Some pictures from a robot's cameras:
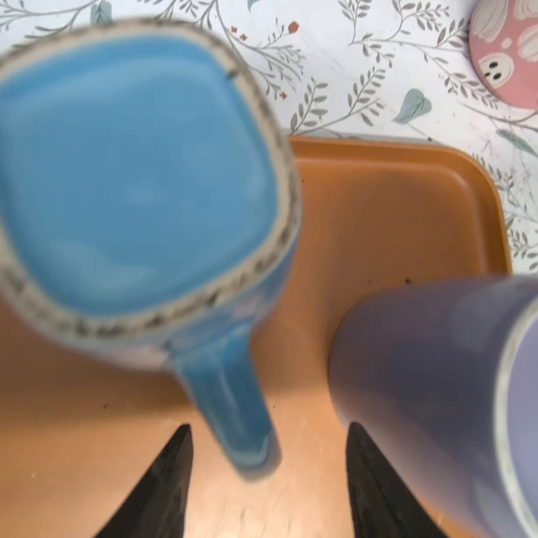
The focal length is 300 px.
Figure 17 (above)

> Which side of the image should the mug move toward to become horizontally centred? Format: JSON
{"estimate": "right"}
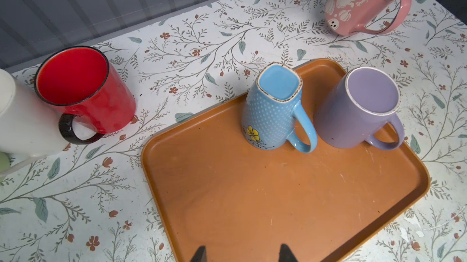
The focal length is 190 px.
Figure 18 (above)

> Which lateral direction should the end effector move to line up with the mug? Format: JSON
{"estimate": "right"}
